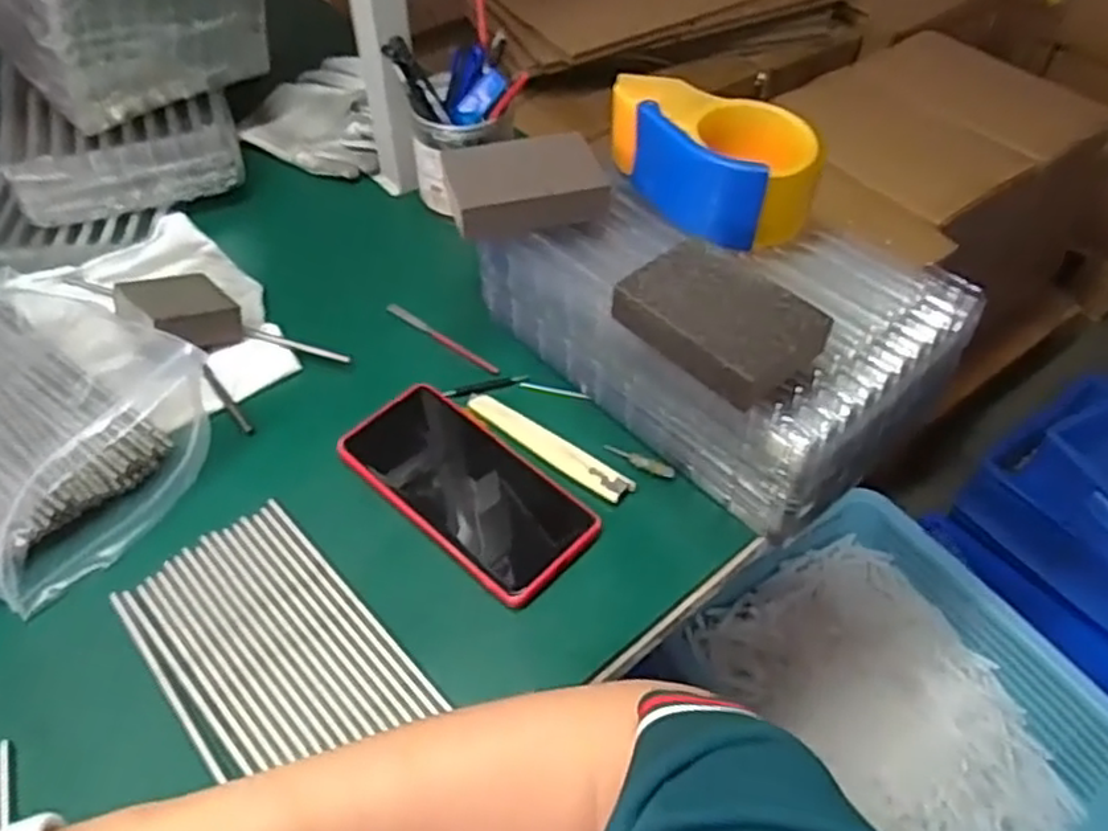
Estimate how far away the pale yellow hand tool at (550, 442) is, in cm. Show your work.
Opposite edges: (469, 399), (625, 494)
Actual span parallel to the image plane ≈ 11.7 cm
Apparent span = √((625 − 469)² + (494 − 399)²) = 183 px
Focal length ≈ 840 px
Distance = focal length × actual span / apparent span = 840 × 11.7 / 183 = 53.7 cm
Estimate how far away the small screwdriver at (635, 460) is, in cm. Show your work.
Opposite edges: (604, 449), (676, 475)
Actual span parallel to the image plane ≈ 4.8 cm
Apparent span = √((676 − 604)² + (475 − 449)²) = 77 px
Distance = focal length × actual span / apparent span = 840 × 4.8 / 77 = 52.4 cm
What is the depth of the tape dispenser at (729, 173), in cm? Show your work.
Opposite edges: (611, 139), (814, 193)
Actual span parallel to the image plane ≈ 13.4 cm
Apparent span = √((814 − 611)² + (193 − 139)²) = 210 px
Distance = focal length × actual span / apparent span = 840 × 13.4 / 210 = 53.6 cm
